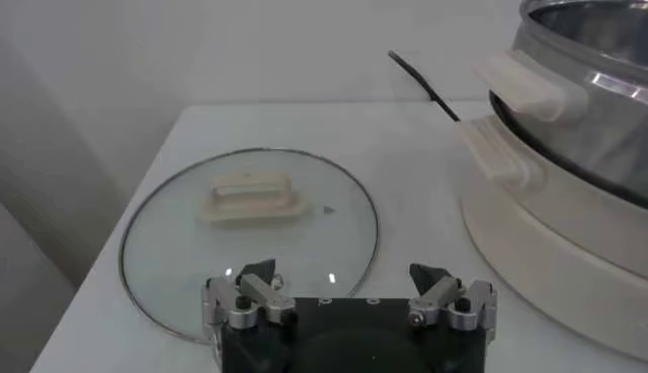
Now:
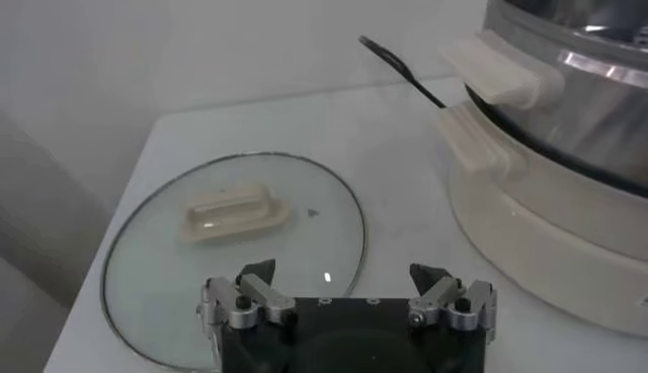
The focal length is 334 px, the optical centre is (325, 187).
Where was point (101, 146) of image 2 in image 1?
[128, 128]
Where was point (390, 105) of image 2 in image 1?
[410, 120]
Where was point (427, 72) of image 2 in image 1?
[449, 93]
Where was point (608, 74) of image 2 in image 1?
[632, 95]
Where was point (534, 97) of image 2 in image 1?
[559, 111]
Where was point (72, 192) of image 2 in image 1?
[93, 169]
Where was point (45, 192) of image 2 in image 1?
[67, 166]
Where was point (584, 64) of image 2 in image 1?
[610, 85]
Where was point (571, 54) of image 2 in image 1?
[598, 75]
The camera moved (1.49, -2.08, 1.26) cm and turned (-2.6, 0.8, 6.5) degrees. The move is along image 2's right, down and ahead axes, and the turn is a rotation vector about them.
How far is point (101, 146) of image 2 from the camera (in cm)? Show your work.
In image 1: (128, 128)
Lens distortion: small
Without the rotation = (128, 128) rotated by (2.6, -0.8, -6.5) degrees = (114, 135)
Disparity in x = 114 - 101 = 13 px
Pixels from centre = 114 - 325 = -211 px
Depth = (focal length · move right - pixels from centre · move ahead) / disparity = (334 · 1.49 - (-211) · 1.26) / 13 = (497.66 - (-265.86)) / 13 = 763.52 / 13 = 58.7 cm
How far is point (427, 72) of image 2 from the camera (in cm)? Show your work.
In image 1: (449, 93)
Lens distortion: small
Without the rotation = (449, 93) rotated by (2.6, -0.8, -6.5) degrees = (433, 64)
Disparity in y = 64 - 72 = -8 px, too small to triangulate
Estimated depth ≈ 59.6 cm
